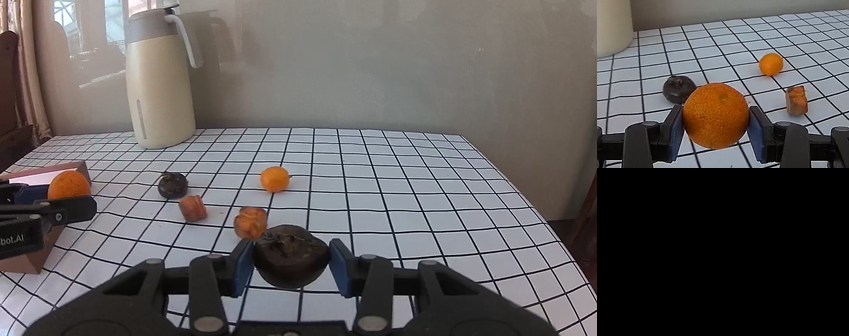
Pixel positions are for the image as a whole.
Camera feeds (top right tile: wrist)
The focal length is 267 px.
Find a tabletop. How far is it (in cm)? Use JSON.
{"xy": [841, 44], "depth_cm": 48.8}
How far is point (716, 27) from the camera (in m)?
0.569
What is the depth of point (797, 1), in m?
0.663
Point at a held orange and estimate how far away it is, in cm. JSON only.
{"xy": [716, 115], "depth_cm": 12.7}
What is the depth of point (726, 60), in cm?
43.8
